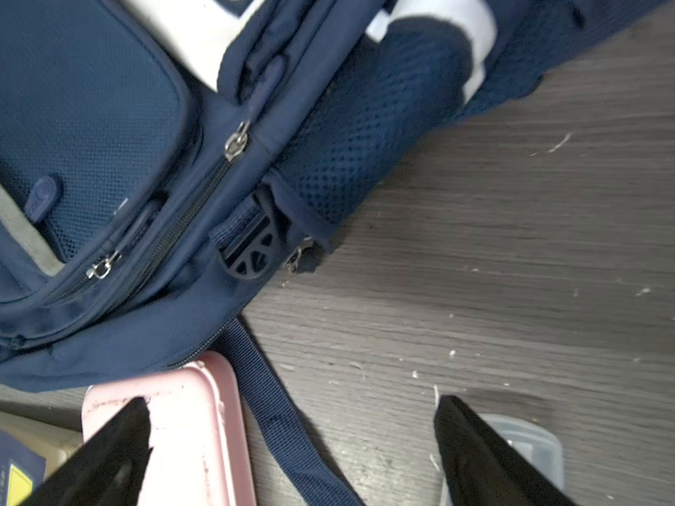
How far apart are the fingertips and the strap at (327,493)? A rough figure will do.
11 centimetres
Tell me whether the pink pencil case at (198,472) is above or below the gripper axis in the wrist view, and how far. A rough figure will do.
down by 9 centimetres
Estimate how much forward motion is left before the fingertips draw even with the pink pencil case at (198,472). A rough figure will do.
3 centimetres
how much to nudge the hand left or right for the pink pencil case at (198,472)
A rough figure will do.
left by 5 centimetres
